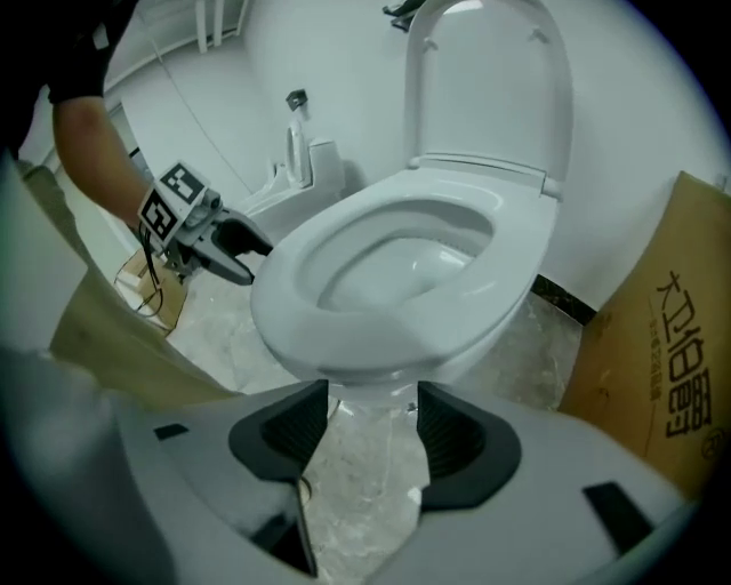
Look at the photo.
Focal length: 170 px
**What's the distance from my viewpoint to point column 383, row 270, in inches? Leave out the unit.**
17.4

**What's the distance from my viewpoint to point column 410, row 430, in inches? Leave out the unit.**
16.3

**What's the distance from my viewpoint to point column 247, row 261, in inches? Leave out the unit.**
52.8

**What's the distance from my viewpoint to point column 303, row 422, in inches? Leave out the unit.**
3.1

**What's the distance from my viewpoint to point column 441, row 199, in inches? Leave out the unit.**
11.9

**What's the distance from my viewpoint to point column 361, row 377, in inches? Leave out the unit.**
4.4

